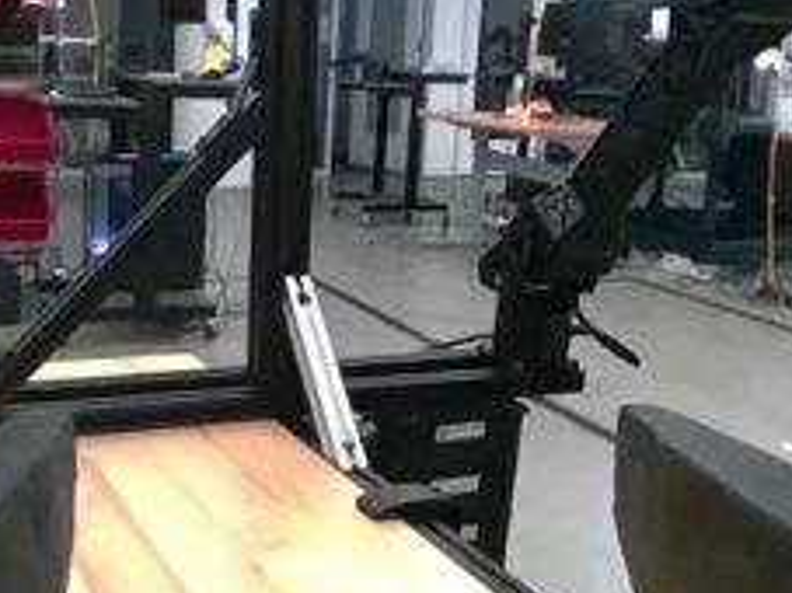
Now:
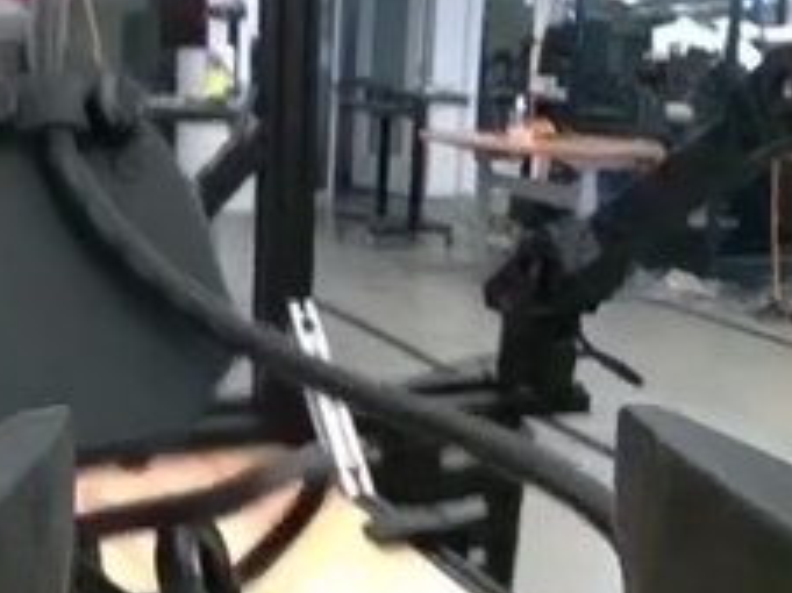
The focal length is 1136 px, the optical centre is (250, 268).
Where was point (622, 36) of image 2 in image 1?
[622, 17]
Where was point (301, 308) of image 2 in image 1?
[298, 285]
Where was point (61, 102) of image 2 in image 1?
moved
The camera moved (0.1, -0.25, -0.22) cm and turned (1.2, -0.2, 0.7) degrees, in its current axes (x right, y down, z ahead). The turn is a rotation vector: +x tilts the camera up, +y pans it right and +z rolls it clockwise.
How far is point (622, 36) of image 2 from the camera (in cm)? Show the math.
Match in image 1: (622, 17)
Lens distortion: small
Without the rotation = (622, 17) rotated by (-1.2, 0.2, -0.7) degrees = (622, 37)
Shift in y = 37 - 36 = 1 px, too small to triangulate
Estimated depth ≈ 508.1 cm
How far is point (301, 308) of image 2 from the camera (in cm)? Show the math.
Match in image 1: (298, 285)
Lens distortion: small
Without the rotation = (298, 285) rotated by (-1.2, 0.2, -0.7) degrees = (302, 308)
Shift in x = 302 - 301 = 1 px, too small to triangulate
Estimated depth ≈ 81.6 cm
